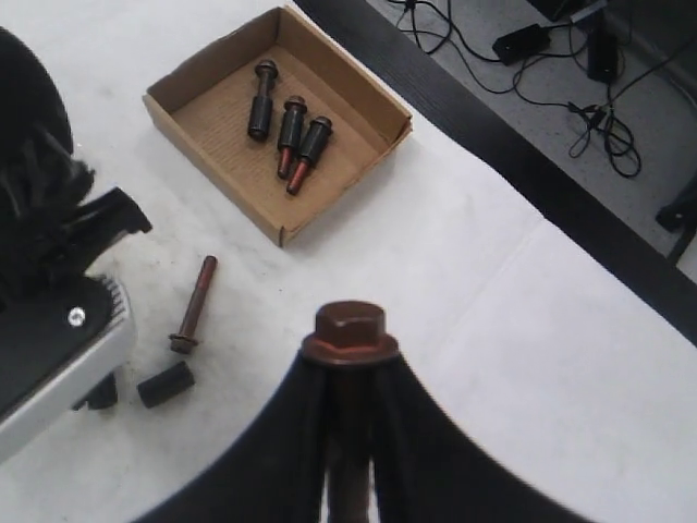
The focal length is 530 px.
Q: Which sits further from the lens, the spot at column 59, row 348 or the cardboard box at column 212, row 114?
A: The cardboard box at column 212, row 114
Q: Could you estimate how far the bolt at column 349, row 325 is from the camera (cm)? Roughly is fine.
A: 10cm
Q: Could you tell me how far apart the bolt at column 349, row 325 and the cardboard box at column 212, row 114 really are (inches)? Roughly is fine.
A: 15in
